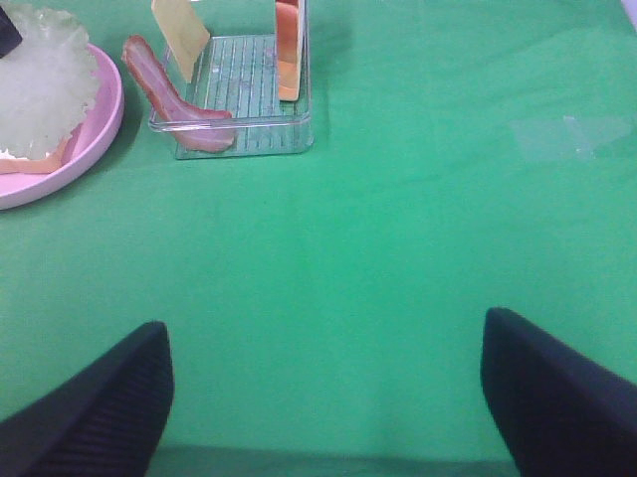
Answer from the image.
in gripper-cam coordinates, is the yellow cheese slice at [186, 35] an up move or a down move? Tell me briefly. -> Up from the camera's view.
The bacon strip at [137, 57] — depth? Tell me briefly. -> Somewhere near 38.3 cm.
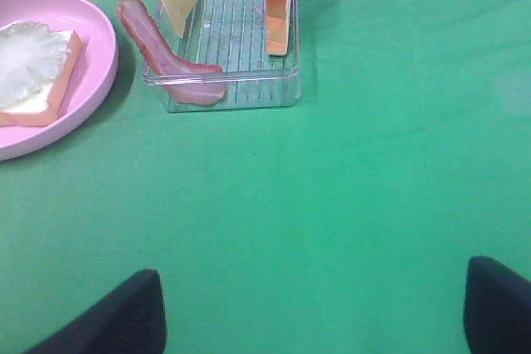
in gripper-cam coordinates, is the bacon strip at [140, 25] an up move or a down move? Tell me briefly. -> Up from the camera's view.
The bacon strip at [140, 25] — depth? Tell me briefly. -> Somewhere near 39.0 cm.
